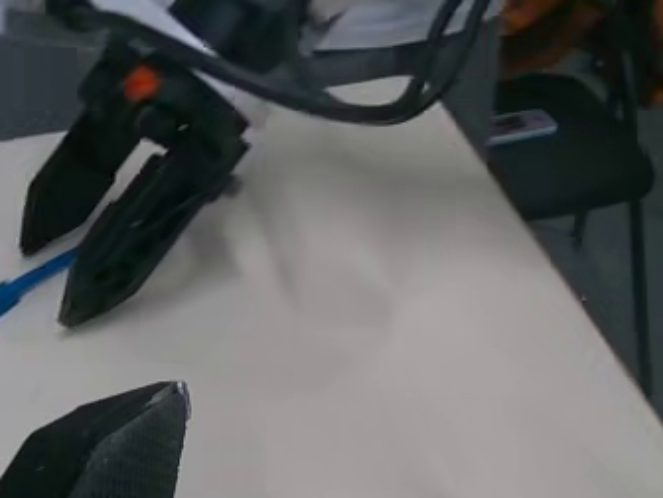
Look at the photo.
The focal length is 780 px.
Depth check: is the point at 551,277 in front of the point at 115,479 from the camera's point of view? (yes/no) No.
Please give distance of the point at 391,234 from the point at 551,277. Around 7.8 cm, point to point.
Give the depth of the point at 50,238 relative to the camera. I'd estimate 37.5 cm.
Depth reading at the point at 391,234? I'd say 37.3 cm.
